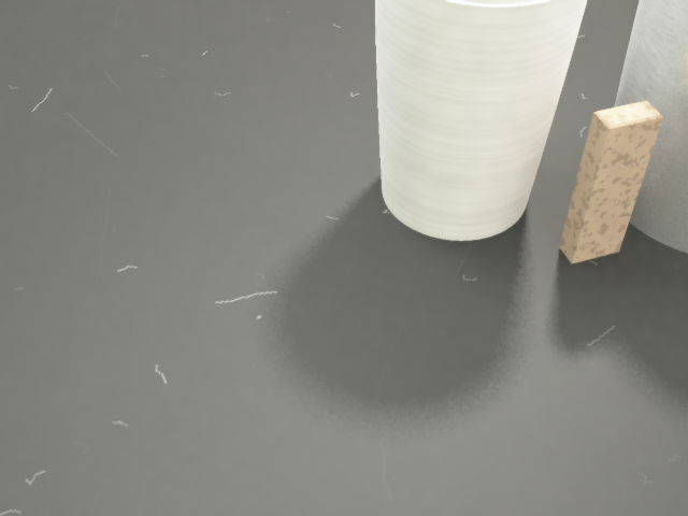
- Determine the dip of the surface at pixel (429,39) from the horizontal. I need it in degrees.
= 87
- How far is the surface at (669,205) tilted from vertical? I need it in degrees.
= 2
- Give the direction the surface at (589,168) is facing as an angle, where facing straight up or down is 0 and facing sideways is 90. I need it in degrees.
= 90
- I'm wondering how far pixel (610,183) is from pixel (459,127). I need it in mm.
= 57
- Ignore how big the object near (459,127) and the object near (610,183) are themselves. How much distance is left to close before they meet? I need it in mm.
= 16
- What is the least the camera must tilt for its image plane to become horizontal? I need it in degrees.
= 45
